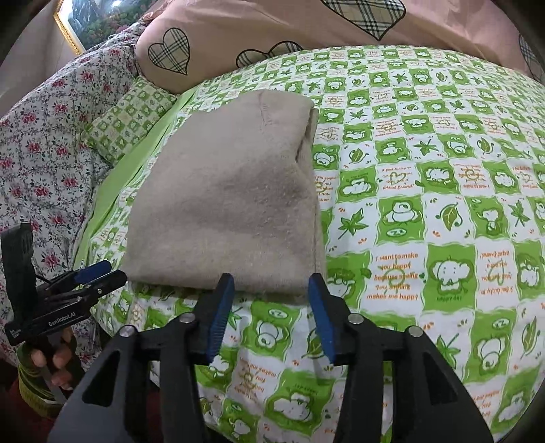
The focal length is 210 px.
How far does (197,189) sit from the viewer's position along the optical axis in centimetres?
18.6

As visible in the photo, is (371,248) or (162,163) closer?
(371,248)

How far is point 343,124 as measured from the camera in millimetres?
250

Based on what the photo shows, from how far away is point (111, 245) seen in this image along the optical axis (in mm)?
302

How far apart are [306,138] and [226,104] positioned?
0.171 meters

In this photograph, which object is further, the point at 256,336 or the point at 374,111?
the point at 374,111

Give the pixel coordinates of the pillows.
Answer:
(238,31)

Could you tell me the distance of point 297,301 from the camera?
0.144 m

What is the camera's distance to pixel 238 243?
163mm

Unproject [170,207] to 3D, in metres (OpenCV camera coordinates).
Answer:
(-0.099, -0.017, 0.190)

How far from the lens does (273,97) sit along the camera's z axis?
246mm

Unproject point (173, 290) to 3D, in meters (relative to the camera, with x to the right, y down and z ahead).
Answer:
(-0.098, 0.066, 0.189)

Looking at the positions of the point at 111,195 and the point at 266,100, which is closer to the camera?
the point at 266,100

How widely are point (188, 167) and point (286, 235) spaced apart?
0.132 meters

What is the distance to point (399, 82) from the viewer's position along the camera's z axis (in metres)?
0.237

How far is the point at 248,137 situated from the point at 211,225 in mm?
101

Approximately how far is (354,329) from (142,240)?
8.09 inches

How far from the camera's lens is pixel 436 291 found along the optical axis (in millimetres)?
94
